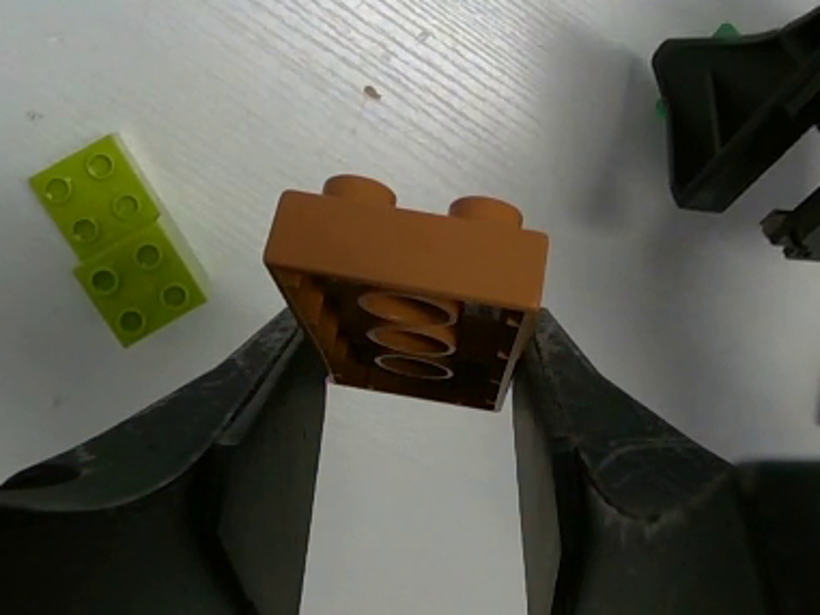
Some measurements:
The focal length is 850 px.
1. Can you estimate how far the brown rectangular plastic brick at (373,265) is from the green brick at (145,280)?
20.6 centimetres
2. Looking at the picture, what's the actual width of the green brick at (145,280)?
3.4 centimetres
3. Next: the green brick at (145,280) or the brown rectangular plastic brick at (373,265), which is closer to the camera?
the brown rectangular plastic brick
